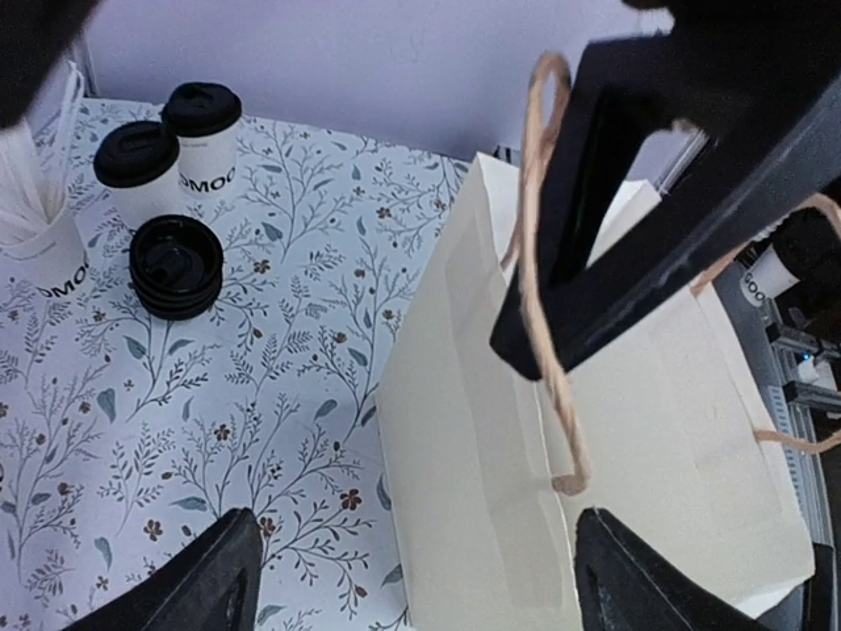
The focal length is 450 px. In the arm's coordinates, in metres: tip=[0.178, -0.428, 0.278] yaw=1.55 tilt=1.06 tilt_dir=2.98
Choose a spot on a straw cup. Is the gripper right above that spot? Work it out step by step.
Straw cup: pixel (46, 257)
Going straight down, the gripper lands at: (337, 563)
Error right in the picture ≈ -0.294 m
Error up in the picture ≈ 0.202 m
Picture right, in the arm's axes = (cos(yaw), sin(yaw)) = (cos(1.55), sin(1.55)) = (0.021, 1.000)
Picture up, in the arm's axes = (-sin(yaw), cos(yaw)) = (-1.000, 0.021)
Move = error right × picture right + error up × picture up = -0.294 × (0.021, 1.000) + 0.202 × (-1.000, 0.021) = (-0.208, -0.290) m
Target = tip + move = (0.178, -0.428) + (-0.208, -0.290) = (-0.030, -0.718) m
Distance to move = √((-0.208)² + (-0.290)²) = 0.357 m
Lined up (within 0.02 m)? 0.357 ≥ 0.02, so no
